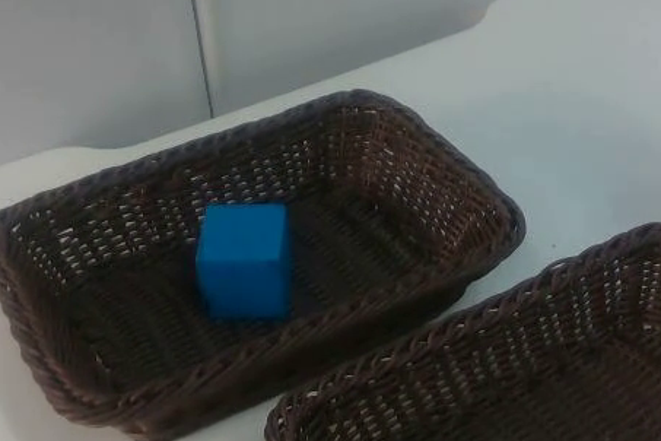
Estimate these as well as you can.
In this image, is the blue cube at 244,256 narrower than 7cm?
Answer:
yes
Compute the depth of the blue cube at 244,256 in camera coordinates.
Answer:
51.5cm
